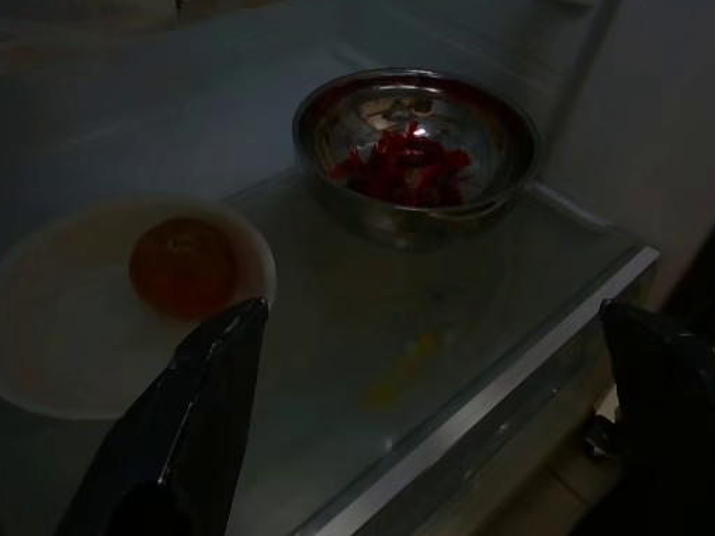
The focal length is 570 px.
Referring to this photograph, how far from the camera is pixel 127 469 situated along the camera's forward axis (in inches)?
2.65

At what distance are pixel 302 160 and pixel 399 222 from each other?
0.258ft

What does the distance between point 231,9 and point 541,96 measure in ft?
1.10

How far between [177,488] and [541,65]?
0.45 meters

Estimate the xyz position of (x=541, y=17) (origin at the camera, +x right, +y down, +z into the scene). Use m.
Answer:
(0.142, -0.193, 0.426)

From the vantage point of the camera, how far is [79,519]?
0.06 m

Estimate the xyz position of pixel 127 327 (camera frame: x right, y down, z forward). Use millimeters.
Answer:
(-144, 37, 370)

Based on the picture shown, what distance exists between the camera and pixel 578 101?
17.17 inches

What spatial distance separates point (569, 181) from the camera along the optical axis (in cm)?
47.9

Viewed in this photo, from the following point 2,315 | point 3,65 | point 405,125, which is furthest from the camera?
point 405,125

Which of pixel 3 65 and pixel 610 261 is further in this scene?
pixel 610 261

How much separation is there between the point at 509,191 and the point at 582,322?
120mm

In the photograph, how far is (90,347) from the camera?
1.172 feet

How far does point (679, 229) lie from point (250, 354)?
431mm

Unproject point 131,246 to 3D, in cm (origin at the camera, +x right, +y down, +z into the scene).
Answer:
(-14.7, -1.4, 38.5)

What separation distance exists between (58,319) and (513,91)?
381 millimetres

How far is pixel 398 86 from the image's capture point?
456mm

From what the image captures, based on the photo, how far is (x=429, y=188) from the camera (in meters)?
0.44

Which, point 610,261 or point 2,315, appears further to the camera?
point 610,261

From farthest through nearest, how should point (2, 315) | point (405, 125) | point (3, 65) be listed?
1. point (405, 125)
2. point (2, 315)
3. point (3, 65)

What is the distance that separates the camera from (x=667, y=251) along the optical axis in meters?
0.45

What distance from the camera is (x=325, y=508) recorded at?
334mm

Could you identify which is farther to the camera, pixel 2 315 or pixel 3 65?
pixel 2 315
